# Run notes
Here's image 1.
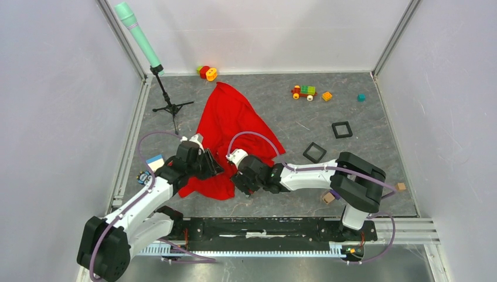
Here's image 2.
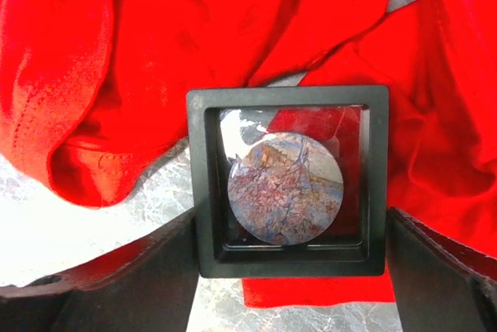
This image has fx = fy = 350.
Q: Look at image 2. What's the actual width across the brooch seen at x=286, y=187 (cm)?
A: 4 cm
